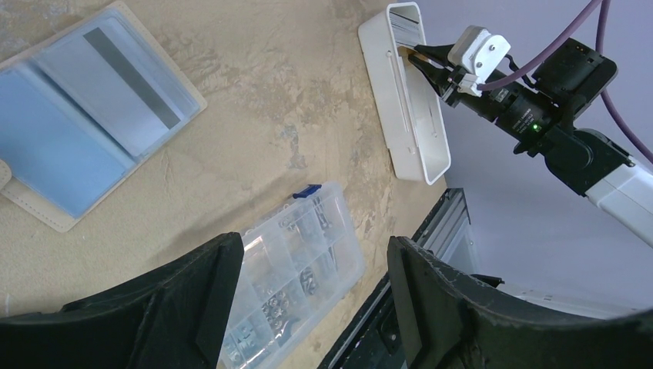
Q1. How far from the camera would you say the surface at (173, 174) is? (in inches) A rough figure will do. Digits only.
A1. 12

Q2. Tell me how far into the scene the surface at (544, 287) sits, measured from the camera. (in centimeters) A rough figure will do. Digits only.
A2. 76

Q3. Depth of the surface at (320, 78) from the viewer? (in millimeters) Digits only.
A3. 439

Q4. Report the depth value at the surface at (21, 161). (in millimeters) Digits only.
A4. 216

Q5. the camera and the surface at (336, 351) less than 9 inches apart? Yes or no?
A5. No.

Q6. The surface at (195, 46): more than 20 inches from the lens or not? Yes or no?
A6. No.

